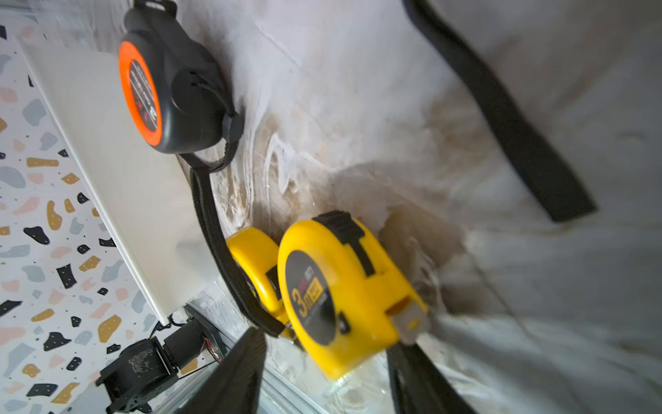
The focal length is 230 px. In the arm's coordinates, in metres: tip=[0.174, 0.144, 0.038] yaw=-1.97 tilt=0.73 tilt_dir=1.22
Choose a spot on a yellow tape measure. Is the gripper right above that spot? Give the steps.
Yellow tape measure: at (340, 297)
Going straight down, the gripper lands at: (327, 338)
Offset right in the image ≈ 0.008 m
Offset up in the image ≈ 0.032 m
Image right, in the arm's axes = (cos(yaw), sin(yaw)) = (cos(-1.97), sin(-1.97)) = (-0.389, -0.921)
Image up, in the arm's axes = (-sin(yaw), cos(yaw)) = (0.921, -0.389)
Move = offset right × image right + offset up × image up = 0.008 × (-0.389, -0.921) + 0.032 × (0.921, -0.389) = (0.026, -0.020) m
Target = tip + move = (0.174, 0.144) + (0.026, -0.020) = (0.200, 0.124) m
Distance to move = √(0.026² + (-0.020)²) = 0.033 m
Lined up (within 0.02 m)? 0.033 ≥ 0.02, so no
